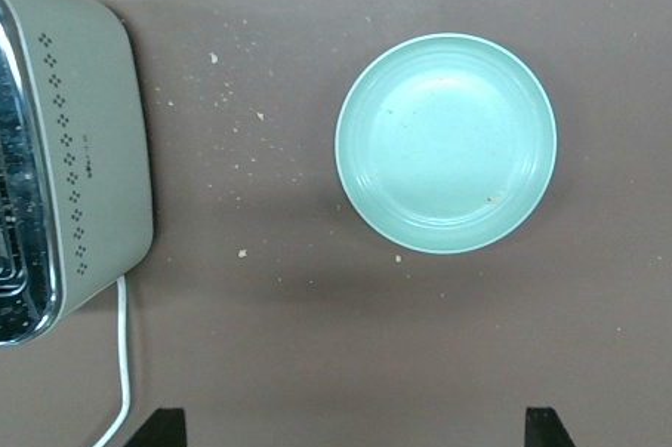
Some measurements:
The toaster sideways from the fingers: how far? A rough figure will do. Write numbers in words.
left: twenty-three centimetres

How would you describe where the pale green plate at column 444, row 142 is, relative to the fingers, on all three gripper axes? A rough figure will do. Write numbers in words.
right: six centimetres, then up: nine centimetres, then forward: thirty-eight centimetres

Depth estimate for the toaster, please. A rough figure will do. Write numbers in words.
thirty-five centimetres

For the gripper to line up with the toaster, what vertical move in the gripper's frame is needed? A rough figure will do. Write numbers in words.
up: eight centimetres

